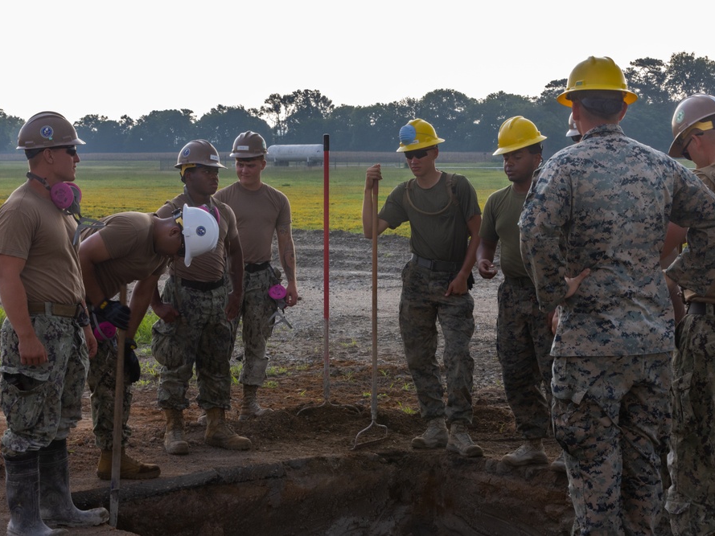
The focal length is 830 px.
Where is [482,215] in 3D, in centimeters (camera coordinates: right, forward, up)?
(87, 580, 36)

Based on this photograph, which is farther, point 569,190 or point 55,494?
point 55,494

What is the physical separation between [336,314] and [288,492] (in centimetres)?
577

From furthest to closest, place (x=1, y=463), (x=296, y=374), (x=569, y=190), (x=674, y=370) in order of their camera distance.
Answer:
(x=296, y=374)
(x=1, y=463)
(x=674, y=370)
(x=569, y=190)

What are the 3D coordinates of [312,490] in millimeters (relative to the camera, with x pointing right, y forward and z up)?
(-322, 5938, -1590)

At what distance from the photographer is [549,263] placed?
3691mm

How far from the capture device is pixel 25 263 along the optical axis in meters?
4.18

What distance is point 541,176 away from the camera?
3756 mm

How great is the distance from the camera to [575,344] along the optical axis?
3.77 metres

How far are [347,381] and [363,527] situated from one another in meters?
2.18

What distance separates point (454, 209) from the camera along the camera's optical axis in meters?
5.90

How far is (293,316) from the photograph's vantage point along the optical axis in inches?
457

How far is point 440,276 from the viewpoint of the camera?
5917 millimetres

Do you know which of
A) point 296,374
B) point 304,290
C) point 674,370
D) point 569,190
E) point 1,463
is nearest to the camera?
point 569,190

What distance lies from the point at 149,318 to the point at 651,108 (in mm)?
64538

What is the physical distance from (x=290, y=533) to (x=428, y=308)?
189cm

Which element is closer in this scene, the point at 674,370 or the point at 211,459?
the point at 674,370

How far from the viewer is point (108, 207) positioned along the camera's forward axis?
1154 inches

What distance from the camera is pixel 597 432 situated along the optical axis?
3.78 m

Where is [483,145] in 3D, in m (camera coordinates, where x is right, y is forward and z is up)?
(11.30, 74.63, 11.01)

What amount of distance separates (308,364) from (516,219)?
13.6 feet

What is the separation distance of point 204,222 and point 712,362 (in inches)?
114

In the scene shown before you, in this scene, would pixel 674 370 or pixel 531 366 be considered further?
pixel 531 366
